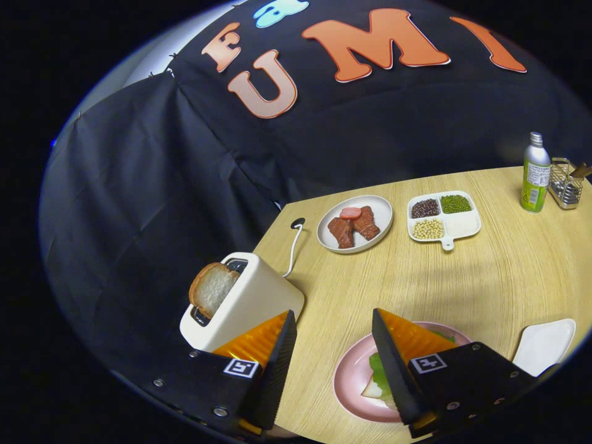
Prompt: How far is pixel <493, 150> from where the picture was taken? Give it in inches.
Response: roughly 13.4 inches

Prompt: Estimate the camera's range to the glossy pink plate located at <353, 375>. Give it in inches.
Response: roughly 7.8 inches

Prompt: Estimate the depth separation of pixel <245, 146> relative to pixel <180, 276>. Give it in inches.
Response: roughly 4.8 inches

